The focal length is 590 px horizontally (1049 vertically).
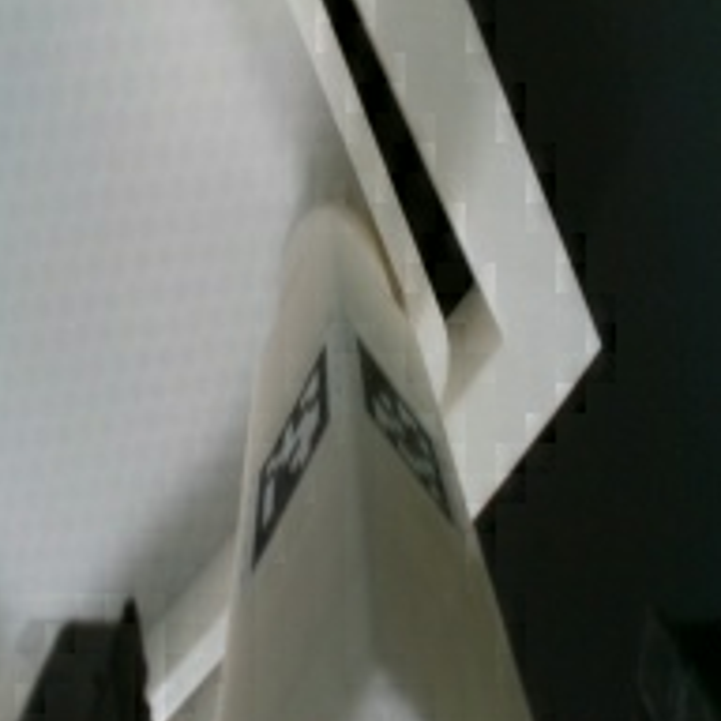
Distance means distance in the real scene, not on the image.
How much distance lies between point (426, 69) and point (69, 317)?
0.11 metres

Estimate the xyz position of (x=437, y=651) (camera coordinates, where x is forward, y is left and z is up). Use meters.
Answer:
(0.065, -0.008, -0.018)

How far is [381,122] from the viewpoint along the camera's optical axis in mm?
172

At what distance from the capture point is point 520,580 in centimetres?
21.1

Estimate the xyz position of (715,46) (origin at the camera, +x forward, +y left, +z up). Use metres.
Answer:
(0.178, -0.105, 0.052)

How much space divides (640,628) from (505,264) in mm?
114

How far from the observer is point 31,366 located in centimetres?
17.5

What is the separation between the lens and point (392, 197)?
0.15m

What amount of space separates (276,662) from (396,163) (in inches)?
4.64

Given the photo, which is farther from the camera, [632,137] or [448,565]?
[632,137]

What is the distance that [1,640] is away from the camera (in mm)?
191

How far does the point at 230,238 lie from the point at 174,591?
0.229 ft

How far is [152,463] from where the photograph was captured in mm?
184

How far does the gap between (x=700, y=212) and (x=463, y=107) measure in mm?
91

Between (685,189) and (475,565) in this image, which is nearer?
(475,565)

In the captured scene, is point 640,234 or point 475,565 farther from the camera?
point 640,234

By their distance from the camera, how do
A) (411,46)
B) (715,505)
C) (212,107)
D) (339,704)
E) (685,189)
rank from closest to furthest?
(339,704)
(411,46)
(212,107)
(685,189)
(715,505)

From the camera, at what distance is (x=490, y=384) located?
16.4 centimetres

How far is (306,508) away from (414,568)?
19 mm

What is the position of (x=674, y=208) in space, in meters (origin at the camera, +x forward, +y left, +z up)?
(0.187, -0.098, 0.027)

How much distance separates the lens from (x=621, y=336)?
0.20 meters

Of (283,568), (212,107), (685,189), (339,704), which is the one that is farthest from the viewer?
(685,189)

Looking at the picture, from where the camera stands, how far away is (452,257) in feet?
0.60
